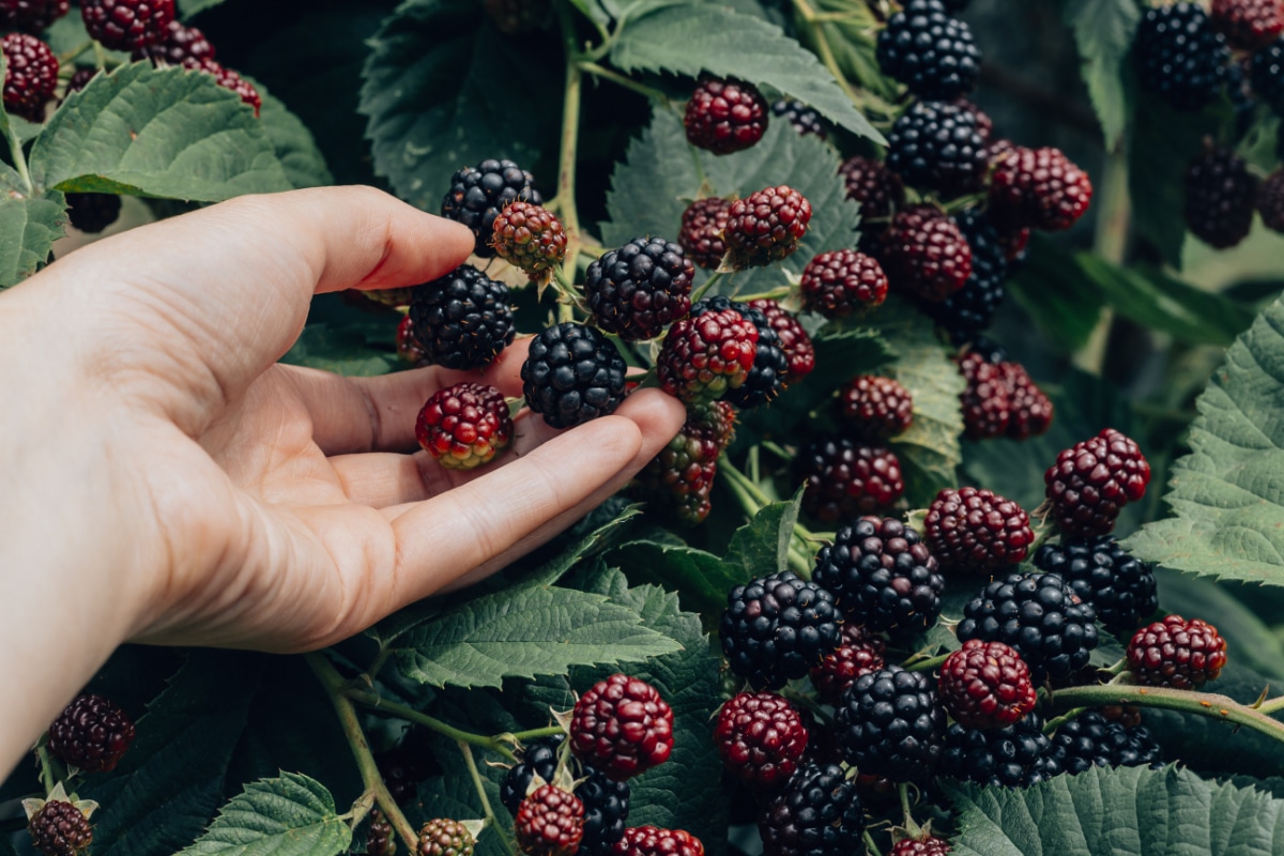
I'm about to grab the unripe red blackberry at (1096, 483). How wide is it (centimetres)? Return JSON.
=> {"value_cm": 1.6}
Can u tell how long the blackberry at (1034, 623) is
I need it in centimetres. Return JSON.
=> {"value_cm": 2.4}
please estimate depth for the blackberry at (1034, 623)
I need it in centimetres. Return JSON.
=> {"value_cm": 25.3}
